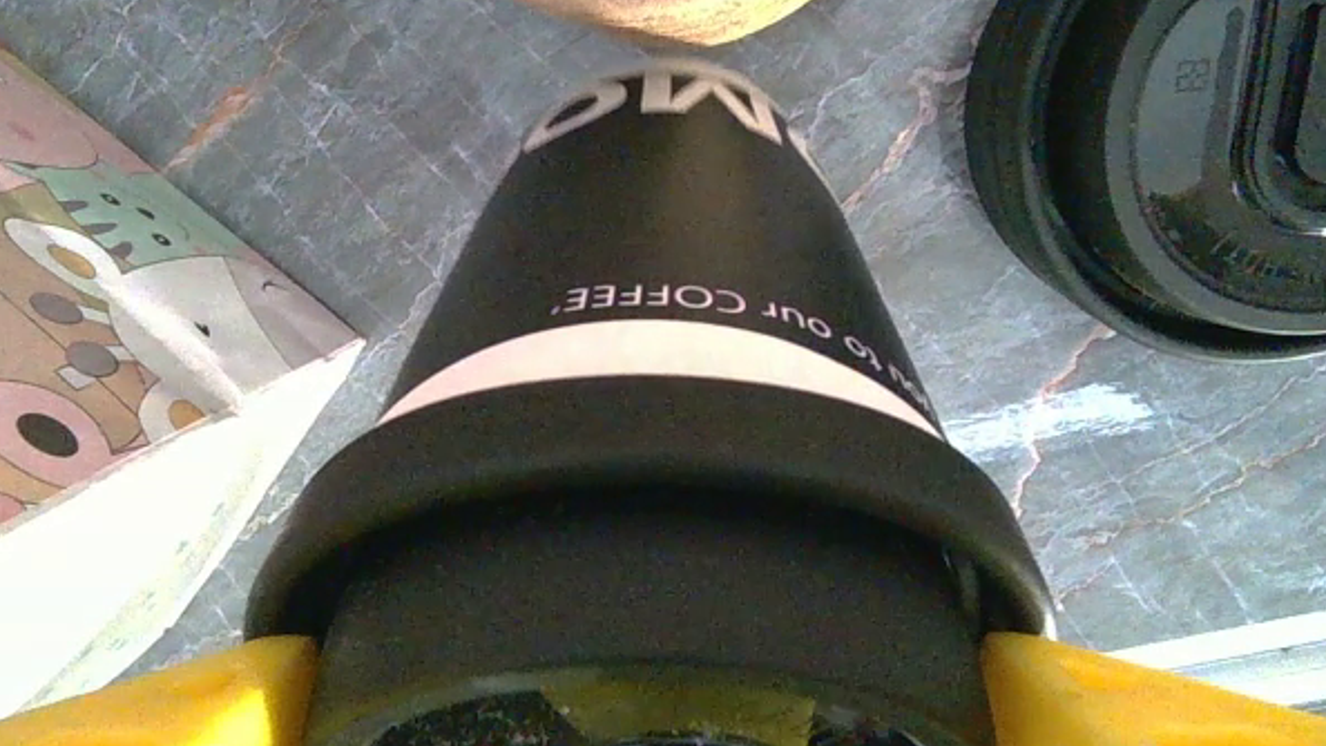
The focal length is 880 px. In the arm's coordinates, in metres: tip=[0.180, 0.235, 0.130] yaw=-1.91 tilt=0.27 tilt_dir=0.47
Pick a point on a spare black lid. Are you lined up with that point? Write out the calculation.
Spare black lid: pixel (1175, 110)
Spot straight below the gripper: (650, 676)
Error right in the picture: about 0.068 m
Error up in the picture: about 0.058 m
Picture right, in the arm's axes = (cos(yaw), sin(yaw)) = (cos(-1.91), sin(-1.91)) = (-0.333, -0.943)
Picture up, in the arm's axes = (-sin(yaw), cos(yaw)) = (0.943, -0.333)
Move = error right * picture right + error up * picture up = 0.068 * (-0.333, -0.943) + 0.058 * (0.943, -0.333) = (0.032, -0.083) m
New position = tip + move = (0.180, 0.235) + (0.032, -0.083) = (0.212, 0.152) m
Length of the move = sqrt(0.032^2 + (-0.083)^2) = 0.089 m
Lined up (within 0.02 m)? 0.089 >= 0.02, so no
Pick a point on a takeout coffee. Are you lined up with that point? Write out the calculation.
Takeout coffee: pixel (673, 266)
Spot straight below the gripper: (650, 676)
Error right in the picture: about -0.001 m
Error up in the picture: about 0.041 m
Picture right, in the arm's axes = (cos(yaw), sin(yaw)) = (cos(-1.91), sin(-1.91)) = (-0.333, -0.943)
Picture up, in the arm's axes = (-sin(yaw), cos(yaw)) = (0.943, -0.333)
Move = error right * picture right + error up * picture up = -0.001 * (-0.333, -0.943) + 0.041 * (0.943, -0.333) = (0.039, -0.013) m
New position = tip + move = (0.180, 0.235) + (0.039, -0.013) = (0.219, 0.222) m
Length of the move = sqrt(0.039^2 + (-0.013)^2) = 0.041 m
Lined up (within 0.02 m)? 0.041 >= 0.02, so no
